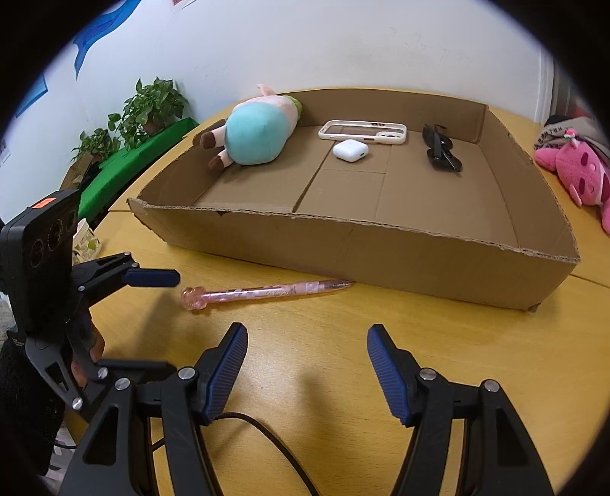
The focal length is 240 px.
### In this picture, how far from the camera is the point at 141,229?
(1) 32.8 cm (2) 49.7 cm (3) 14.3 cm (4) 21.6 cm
(1) 32.8 cm

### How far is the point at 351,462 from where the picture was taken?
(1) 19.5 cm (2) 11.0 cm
(2) 11.0 cm

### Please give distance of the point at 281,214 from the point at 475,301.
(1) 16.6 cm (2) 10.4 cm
(1) 16.6 cm

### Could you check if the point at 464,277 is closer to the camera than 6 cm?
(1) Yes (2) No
(2) No

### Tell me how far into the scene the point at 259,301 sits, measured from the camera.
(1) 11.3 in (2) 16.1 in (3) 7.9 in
(3) 7.9 in

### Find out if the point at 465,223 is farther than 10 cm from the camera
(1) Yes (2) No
(1) Yes

